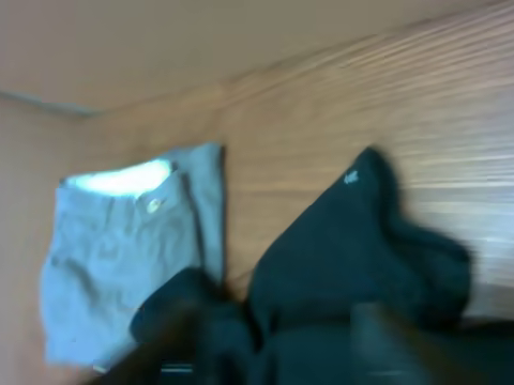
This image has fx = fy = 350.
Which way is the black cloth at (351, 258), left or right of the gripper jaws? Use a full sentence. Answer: The lateral correction needed for the black cloth at (351, 258) is to the right.
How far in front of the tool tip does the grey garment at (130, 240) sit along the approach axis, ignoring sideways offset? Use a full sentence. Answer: Projected onto the approach axis, the distance from the fingertips to the grey garment at (130, 240) comes to 12.1 inches.
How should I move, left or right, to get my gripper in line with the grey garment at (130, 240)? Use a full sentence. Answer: Aligning the TCP with the grey garment at (130, 240) requires a shift to the left.
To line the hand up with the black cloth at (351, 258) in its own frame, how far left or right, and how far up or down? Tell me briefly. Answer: The gripper should go 2.5 inches right and 4.3 inches down.
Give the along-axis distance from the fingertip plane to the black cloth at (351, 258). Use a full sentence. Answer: Ignoring sideways offset, the black cloth at (351, 258) is ahead of the fingertips along the tool axis by 7.2 inches.
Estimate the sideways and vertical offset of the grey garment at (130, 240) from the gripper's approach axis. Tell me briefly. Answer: Move 7.6 inches left and 6.8 inches down.
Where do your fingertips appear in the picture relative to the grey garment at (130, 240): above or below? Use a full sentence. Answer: The fingertips appear below the grey garment at (130, 240) in the picture.
